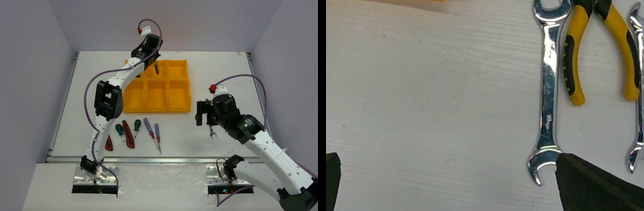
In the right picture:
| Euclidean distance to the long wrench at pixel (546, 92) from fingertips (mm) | 191 |
